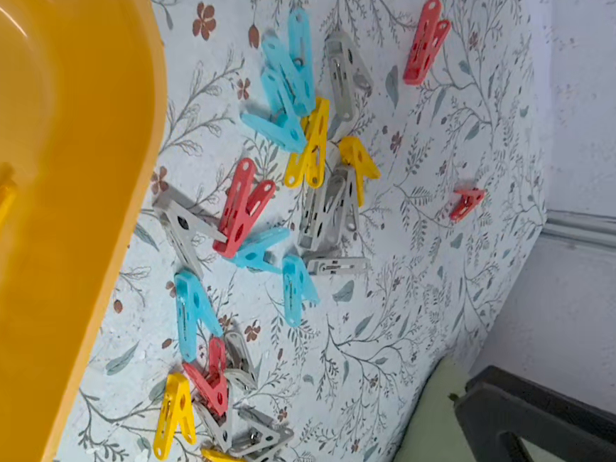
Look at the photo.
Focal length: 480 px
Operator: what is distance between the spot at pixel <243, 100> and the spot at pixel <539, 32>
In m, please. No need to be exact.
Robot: Just about 0.48 metres.
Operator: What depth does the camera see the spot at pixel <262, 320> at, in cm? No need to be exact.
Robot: Approximately 36 centimetres.
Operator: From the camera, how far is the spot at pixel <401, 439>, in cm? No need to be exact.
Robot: About 68 centimetres from the camera.
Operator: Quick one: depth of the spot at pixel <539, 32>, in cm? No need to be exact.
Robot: Somewhere near 67 centimetres.
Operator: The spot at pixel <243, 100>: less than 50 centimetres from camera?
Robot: Yes
